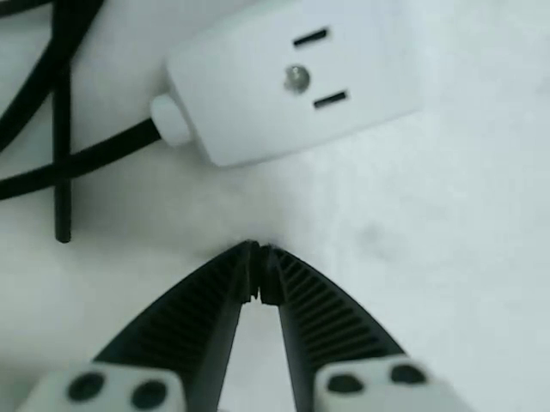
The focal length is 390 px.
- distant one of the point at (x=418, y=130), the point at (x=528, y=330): the point at (x=528, y=330)
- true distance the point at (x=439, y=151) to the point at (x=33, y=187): 108 mm
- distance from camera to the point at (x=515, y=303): 126 mm
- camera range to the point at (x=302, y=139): 85 mm
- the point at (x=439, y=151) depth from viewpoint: 106 mm
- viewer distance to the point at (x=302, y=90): 80 mm
